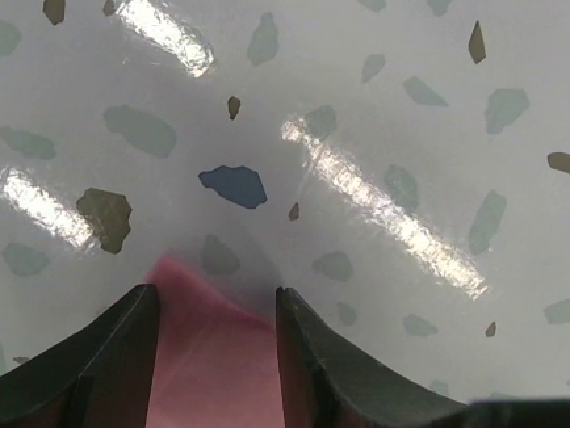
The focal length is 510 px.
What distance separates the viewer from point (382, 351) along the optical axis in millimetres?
161

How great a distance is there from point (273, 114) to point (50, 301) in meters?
0.09

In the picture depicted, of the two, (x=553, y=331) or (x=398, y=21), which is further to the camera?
(x=553, y=331)

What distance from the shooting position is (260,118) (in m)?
0.14

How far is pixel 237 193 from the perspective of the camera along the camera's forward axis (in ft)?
0.48

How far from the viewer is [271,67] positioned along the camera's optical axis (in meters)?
0.14

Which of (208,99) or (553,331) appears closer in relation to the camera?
(208,99)

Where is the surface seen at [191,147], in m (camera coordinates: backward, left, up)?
(-0.142, 0.026, 0.019)

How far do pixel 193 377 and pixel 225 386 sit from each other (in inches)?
0.40

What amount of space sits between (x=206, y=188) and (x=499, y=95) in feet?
0.28

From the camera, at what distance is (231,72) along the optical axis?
5.46 inches

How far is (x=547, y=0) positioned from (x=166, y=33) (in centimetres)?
10.3

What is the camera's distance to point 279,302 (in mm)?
140

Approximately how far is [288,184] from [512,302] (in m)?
0.08

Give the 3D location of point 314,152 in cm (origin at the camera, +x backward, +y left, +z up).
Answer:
(-14.6, -0.8, 1.7)

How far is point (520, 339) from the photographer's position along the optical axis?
6.46 inches

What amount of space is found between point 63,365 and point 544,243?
0.14m

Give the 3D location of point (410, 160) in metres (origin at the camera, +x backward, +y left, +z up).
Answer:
(-0.149, -0.035, 0.015)

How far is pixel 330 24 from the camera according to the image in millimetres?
139

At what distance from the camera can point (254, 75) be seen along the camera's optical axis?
0.14 m
